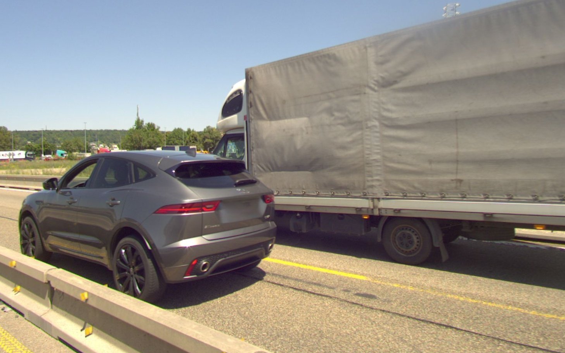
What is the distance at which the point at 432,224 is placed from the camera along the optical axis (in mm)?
5800

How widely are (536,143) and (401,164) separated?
4.86ft

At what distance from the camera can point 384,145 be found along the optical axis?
5.53 metres

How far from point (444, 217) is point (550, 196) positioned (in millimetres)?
1117

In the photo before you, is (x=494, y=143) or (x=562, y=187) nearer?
(x=562, y=187)

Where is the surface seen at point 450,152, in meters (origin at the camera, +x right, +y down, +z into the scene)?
(2.11, -0.31, 5.16)

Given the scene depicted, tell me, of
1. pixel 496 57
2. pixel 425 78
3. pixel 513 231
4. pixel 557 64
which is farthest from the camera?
pixel 513 231

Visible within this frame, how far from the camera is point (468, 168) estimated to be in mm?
5019

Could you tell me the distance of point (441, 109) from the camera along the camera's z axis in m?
5.16

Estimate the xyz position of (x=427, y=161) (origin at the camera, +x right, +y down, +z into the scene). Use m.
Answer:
(1.88, -0.19, 5.29)

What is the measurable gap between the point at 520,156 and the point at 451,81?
45.9 inches

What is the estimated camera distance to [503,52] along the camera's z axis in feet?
15.6

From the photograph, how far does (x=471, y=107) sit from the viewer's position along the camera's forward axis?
16.3 feet

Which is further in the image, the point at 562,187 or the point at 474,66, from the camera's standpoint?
the point at 474,66

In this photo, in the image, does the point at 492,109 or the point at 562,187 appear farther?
the point at 492,109

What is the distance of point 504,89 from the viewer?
188 inches

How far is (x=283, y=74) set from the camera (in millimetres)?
6464

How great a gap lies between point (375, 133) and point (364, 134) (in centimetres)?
15

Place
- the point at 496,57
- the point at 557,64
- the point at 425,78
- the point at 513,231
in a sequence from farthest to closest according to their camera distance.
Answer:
the point at 513,231 > the point at 425,78 > the point at 496,57 > the point at 557,64

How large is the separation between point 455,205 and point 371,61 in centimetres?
218

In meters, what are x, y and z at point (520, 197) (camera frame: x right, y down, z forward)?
(2.71, 0.22, 4.76)

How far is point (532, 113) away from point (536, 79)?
37 cm

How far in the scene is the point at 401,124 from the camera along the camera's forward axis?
17.8 feet
